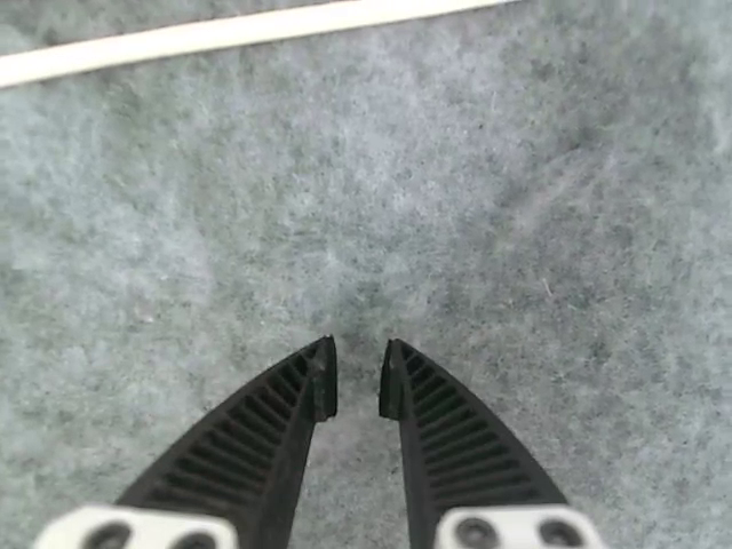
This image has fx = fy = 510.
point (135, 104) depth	0.120 m.
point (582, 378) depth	0.144 m.
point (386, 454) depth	0.135 m.
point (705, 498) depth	0.155 m.
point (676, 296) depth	0.145 m.
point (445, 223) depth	0.134 m.
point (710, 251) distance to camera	0.145 m.
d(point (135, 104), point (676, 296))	0.149 m.
